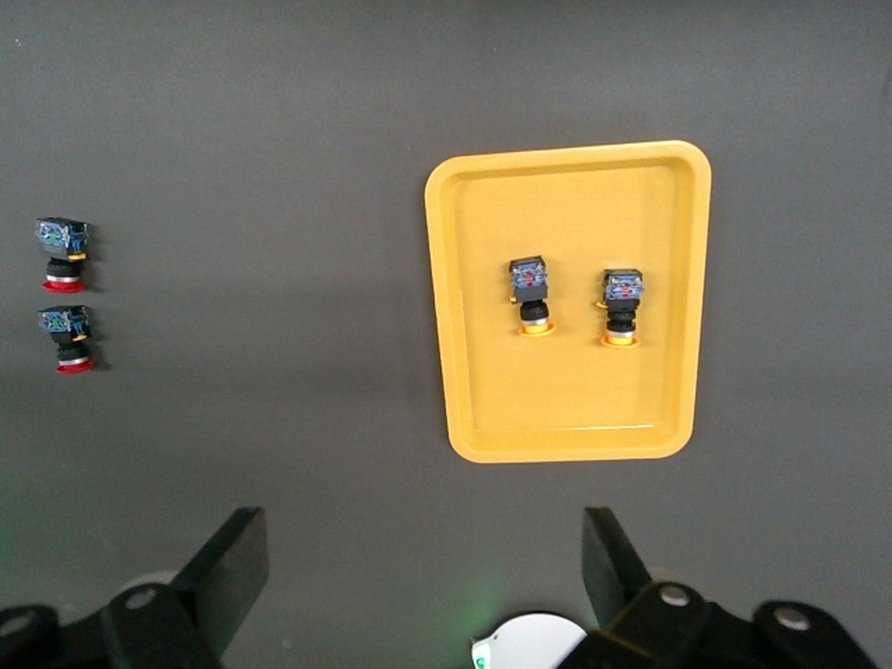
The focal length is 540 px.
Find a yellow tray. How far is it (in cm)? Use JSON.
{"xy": [559, 396], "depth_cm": 61.0}
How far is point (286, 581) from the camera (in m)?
0.744
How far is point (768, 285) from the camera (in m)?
0.546
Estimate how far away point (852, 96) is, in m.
0.482
